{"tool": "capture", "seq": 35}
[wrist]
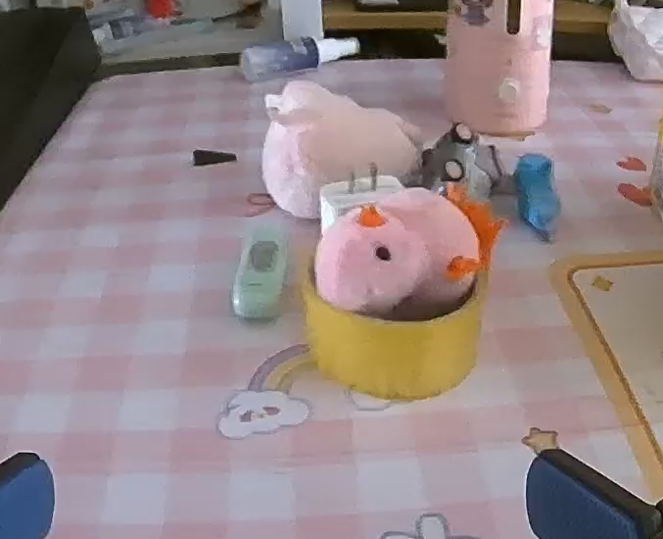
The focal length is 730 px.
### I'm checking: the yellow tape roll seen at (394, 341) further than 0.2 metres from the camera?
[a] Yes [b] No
a

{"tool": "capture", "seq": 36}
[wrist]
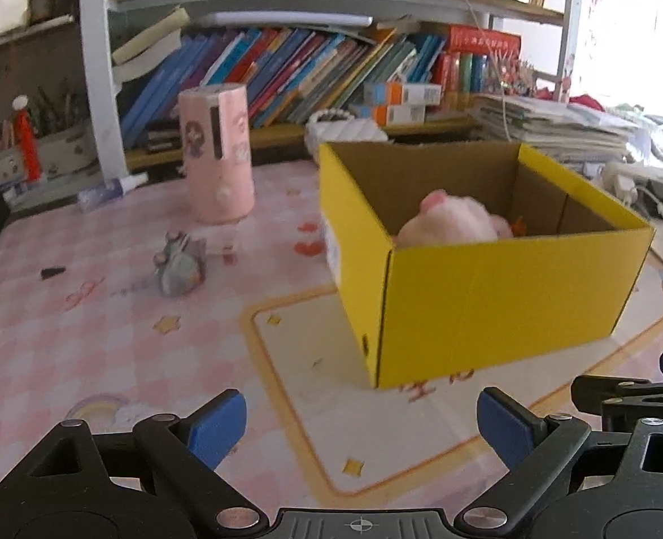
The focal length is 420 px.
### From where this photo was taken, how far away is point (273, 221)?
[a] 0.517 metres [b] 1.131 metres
a

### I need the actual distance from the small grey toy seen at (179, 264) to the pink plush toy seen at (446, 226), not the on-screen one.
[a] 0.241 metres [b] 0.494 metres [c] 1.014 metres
a

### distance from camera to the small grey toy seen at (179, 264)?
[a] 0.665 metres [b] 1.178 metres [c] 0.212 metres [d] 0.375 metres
d

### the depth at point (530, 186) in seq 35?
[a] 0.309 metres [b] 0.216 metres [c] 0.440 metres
c

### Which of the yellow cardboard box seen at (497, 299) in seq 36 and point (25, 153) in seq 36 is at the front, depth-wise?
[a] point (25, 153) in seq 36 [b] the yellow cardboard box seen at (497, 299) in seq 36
b

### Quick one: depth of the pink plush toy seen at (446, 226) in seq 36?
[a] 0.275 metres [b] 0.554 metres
a

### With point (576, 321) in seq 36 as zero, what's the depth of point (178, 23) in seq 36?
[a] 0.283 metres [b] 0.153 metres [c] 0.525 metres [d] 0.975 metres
a

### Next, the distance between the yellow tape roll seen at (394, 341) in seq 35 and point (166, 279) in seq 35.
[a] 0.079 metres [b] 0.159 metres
b

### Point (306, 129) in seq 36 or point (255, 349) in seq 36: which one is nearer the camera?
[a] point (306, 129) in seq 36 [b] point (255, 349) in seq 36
b

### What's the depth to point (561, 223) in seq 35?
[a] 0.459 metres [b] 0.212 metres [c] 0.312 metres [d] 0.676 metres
a

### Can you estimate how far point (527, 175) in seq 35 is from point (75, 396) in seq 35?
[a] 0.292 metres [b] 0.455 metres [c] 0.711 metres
a

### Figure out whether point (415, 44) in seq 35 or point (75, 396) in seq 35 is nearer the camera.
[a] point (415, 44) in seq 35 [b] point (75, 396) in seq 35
b

